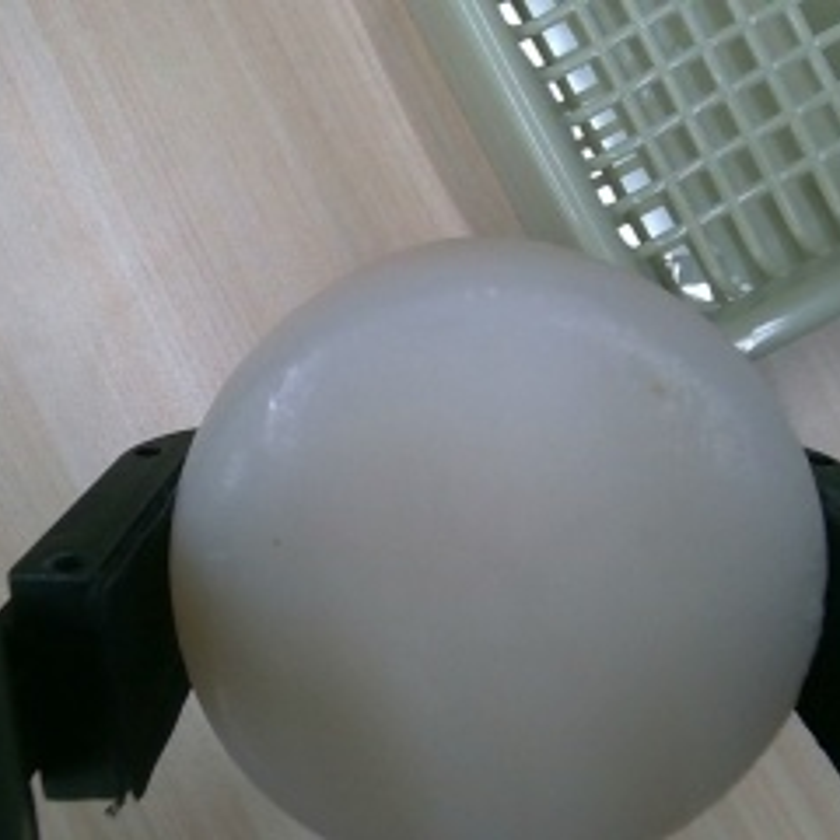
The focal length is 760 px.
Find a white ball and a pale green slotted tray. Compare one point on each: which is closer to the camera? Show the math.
White ball: at (502, 572), depth ~ 7.0 cm
Pale green slotted tray: at (775, 148), depth ~ 14.8 cm
Depths: 7.0 < 14.8
Closer: white ball
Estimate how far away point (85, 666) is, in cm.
6.7
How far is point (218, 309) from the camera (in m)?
0.172
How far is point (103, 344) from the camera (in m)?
0.174
